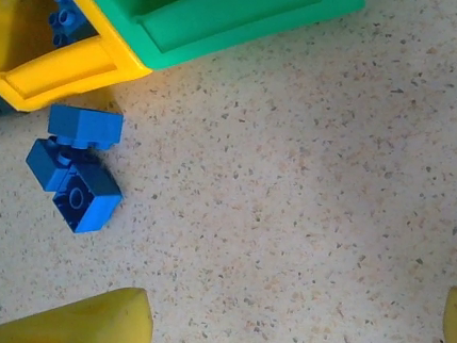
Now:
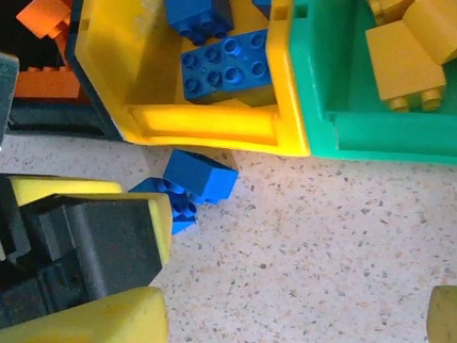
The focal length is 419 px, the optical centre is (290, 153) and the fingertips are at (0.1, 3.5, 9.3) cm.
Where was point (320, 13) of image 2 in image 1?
out of view
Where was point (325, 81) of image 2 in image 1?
out of view
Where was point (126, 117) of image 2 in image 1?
[3, 86]
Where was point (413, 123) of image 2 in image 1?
[209, 0]
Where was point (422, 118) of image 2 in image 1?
out of view
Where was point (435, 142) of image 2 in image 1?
[231, 13]
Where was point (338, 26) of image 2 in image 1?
out of view
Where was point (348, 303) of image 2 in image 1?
[226, 209]
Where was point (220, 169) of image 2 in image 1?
[91, 111]
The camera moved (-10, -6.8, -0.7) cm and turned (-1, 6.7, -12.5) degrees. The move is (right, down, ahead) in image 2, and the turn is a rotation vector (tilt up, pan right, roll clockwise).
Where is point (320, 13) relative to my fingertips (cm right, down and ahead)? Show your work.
Same point in image 1: out of view, so can't triangulate
Depth by eye: about 18.2 cm
Right of the camera = (x - centre x) * depth / focal length = (320 - 290) * 18.2 / 419 = 1.3 cm
Down from the camera = (y - centre y) * depth / focal length = (13 - 153) * 18.2 / 419 = -6.1 cm
Offset = (right, down, depth) - fingertips = (1.3, -6.1, 18.2) - (0.1, 3.5, 9.3) = (1.2, -9.6, 8.9) cm
Between the fingers? no
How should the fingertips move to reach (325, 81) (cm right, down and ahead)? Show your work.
Same point in image 1: out of view, so can't triangulate
Depth by eye: about 19.6 cm
Right of the camera = (x - centre x) * depth / focal length = (325 - 290) * 19.6 / 419 = 1.6 cm
Down from the camera = (y - centre y) * depth / focal length = (81 - 153) * 19.6 / 419 = -3.4 cm
Offset = (right, down, depth) - fingertips = (1.6, -3.4, 19.6) - (0.1, 3.5, 9.3) = (1.5, -6.9, 10.3) cm
Between the fingers? no
